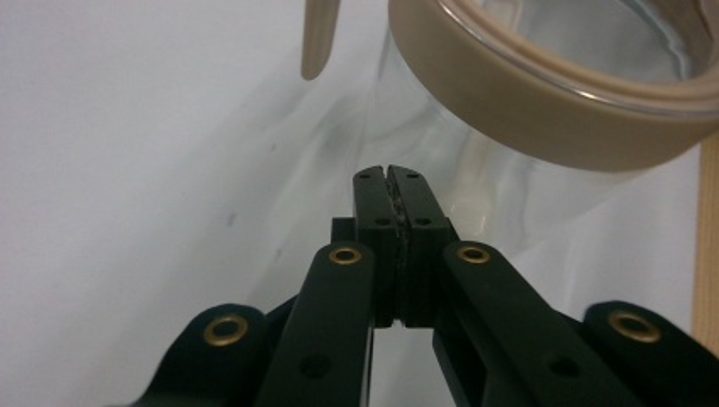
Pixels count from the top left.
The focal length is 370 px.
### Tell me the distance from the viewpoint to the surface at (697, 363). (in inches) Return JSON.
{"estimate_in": 2.0}

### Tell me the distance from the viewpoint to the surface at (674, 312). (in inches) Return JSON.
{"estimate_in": 5.8}

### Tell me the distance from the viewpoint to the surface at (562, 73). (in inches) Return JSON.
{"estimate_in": 2.5}

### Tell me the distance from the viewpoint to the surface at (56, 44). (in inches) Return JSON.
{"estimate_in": 6.6}

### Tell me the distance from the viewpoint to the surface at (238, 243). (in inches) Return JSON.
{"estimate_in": 5.4}

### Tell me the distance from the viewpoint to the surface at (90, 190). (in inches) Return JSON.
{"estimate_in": 5.4}

